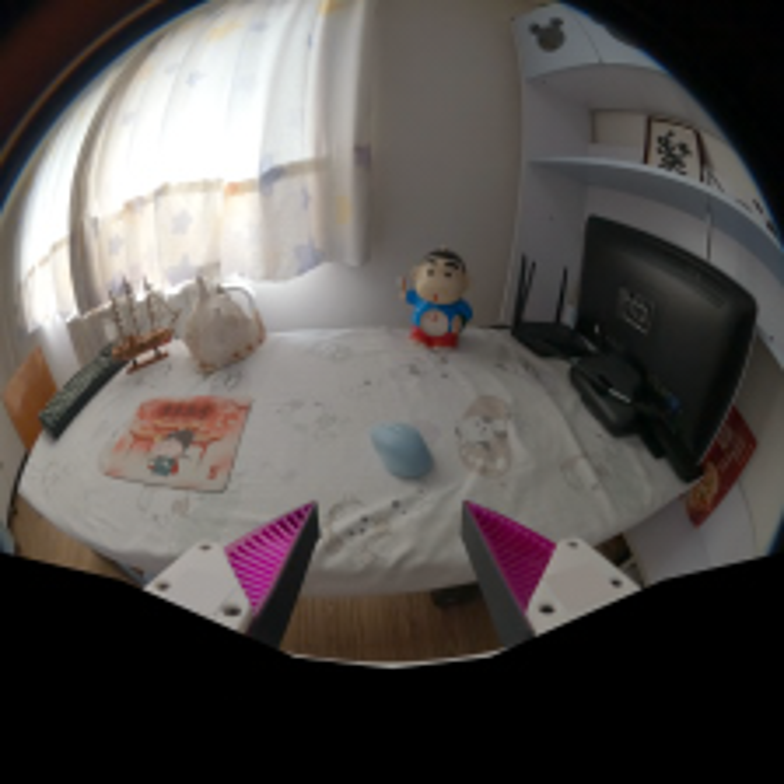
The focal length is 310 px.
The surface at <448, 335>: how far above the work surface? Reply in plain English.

Its height is 0.038 m.

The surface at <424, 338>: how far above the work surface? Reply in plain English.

It's 0.020 m up.

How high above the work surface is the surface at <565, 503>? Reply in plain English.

Its height is 0.000 m.

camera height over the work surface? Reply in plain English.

The camera is at 0.324 m.

